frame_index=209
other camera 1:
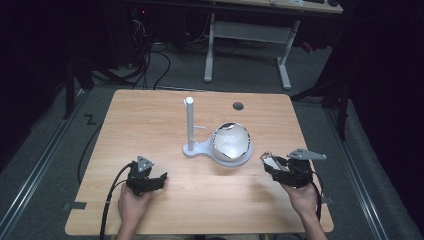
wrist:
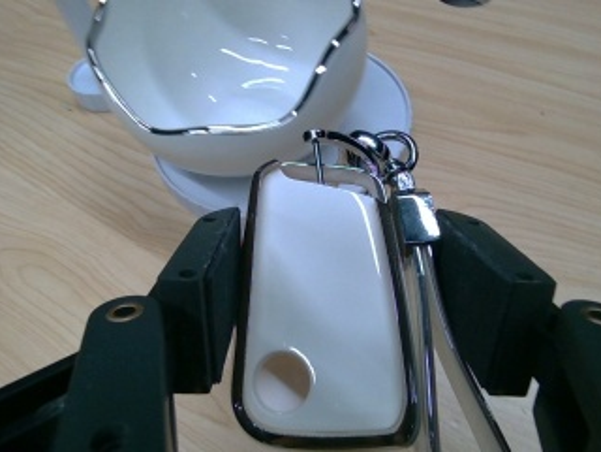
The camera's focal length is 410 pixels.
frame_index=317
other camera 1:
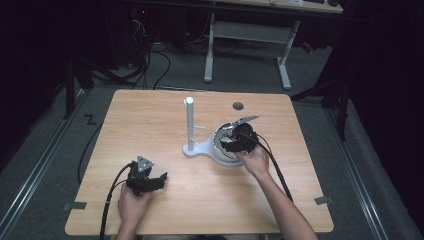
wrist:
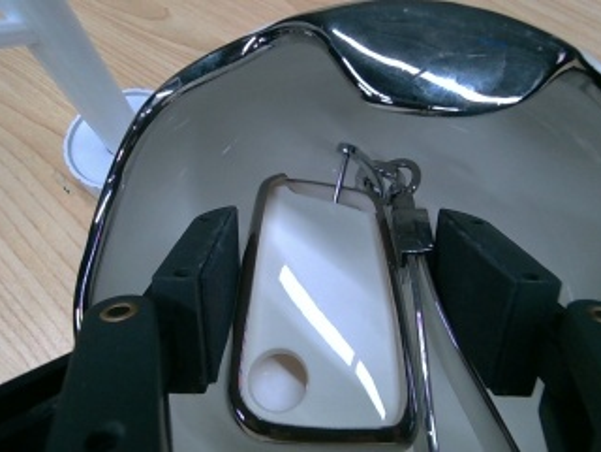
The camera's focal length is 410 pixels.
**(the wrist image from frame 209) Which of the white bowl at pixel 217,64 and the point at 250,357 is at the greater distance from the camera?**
the white bowl at pixel 217,64

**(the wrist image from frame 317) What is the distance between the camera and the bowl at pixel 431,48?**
around 0.072 m

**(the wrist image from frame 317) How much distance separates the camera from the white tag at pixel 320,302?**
around 0.078 m

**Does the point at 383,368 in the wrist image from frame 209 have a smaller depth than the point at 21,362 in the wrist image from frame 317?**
yes

